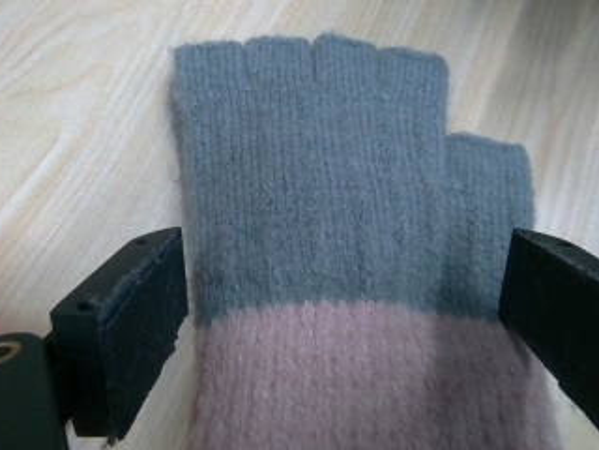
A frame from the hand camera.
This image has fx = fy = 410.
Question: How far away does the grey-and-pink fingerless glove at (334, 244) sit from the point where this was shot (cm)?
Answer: Depth: 10.5cm.

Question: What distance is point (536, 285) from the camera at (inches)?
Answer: Roughly 3.4in from the viewpoint.

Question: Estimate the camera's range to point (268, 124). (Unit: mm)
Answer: I'd say 123mm.

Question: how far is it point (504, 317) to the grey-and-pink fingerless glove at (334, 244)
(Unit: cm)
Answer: About 4.6cm apart.

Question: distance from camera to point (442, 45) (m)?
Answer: About 0.165m.

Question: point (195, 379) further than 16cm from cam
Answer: no

